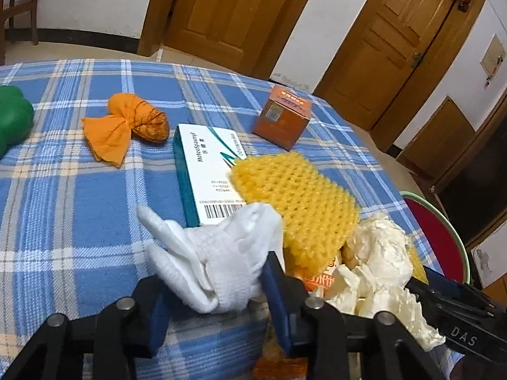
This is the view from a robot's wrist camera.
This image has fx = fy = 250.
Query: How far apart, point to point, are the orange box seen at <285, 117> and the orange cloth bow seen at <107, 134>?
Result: ~0.155 m
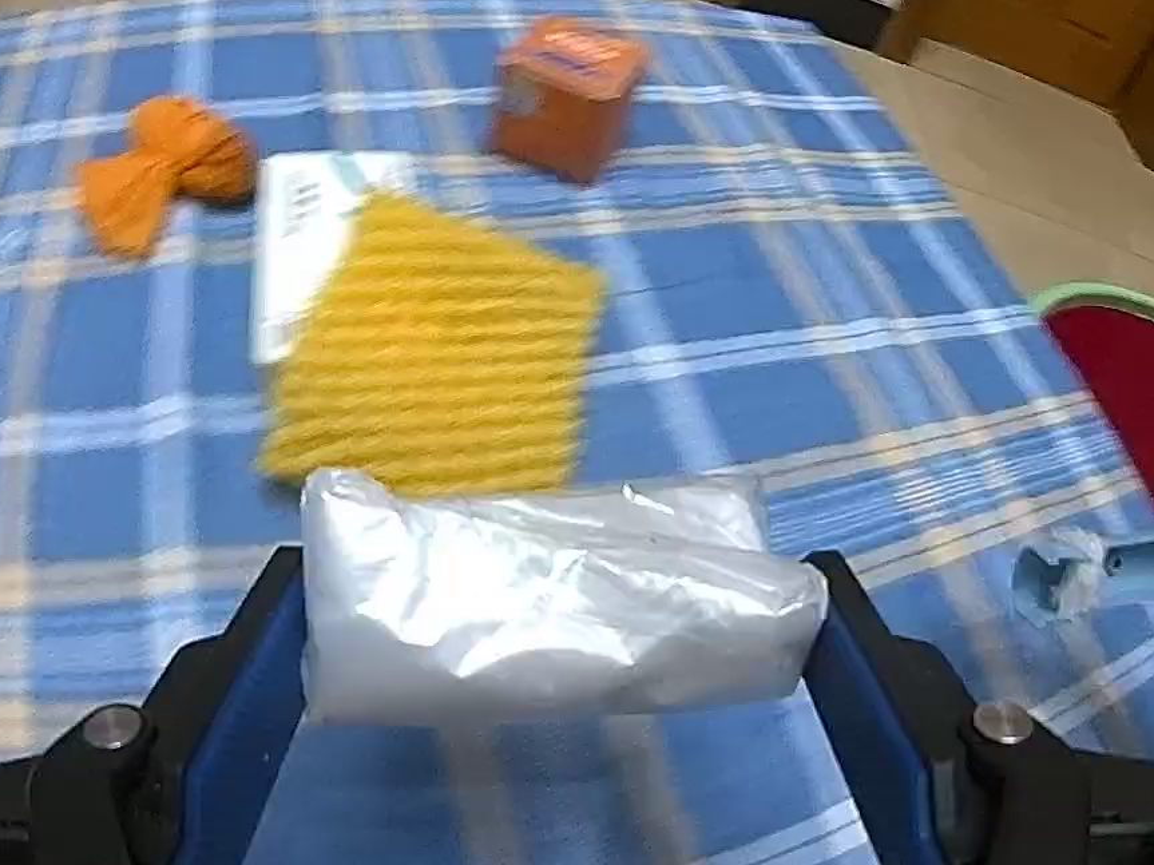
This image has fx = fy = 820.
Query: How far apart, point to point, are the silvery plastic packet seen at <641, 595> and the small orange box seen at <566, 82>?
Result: ~0.217 m
